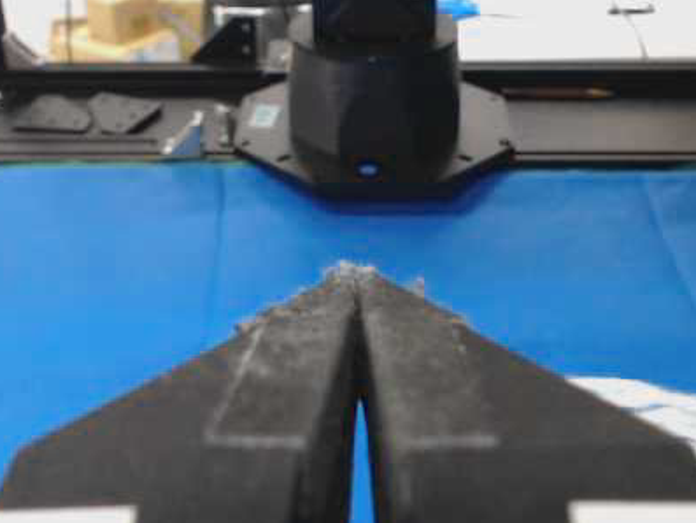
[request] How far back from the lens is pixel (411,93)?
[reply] 75.1 centimeters.
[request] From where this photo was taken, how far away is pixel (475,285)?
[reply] 67.7 centimeters.
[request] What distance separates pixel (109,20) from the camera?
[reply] 254.9 centimeters.
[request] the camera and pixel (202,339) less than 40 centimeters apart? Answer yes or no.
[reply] No.
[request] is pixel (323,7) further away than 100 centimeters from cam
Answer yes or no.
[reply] No.
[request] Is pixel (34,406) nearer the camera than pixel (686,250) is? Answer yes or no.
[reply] Yes.
